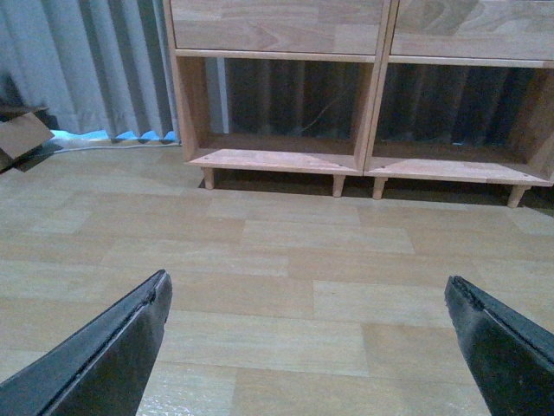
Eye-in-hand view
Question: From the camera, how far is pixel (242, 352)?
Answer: Its depth is about 68.9 centimeters.

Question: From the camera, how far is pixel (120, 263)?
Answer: Its depth is about 89.6 centimeters.

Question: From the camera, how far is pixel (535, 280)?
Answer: Its depth is about 87.6 centimeters.

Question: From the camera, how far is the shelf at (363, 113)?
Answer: Its depth is about 107.0 centimeters.

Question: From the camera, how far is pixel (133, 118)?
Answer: Its depth is about 148.6 centimeters.

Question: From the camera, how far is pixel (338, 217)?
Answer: Its depth is about 110.2 centimeters.

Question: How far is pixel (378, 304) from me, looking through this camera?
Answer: Looks like 80.4 centimeters.

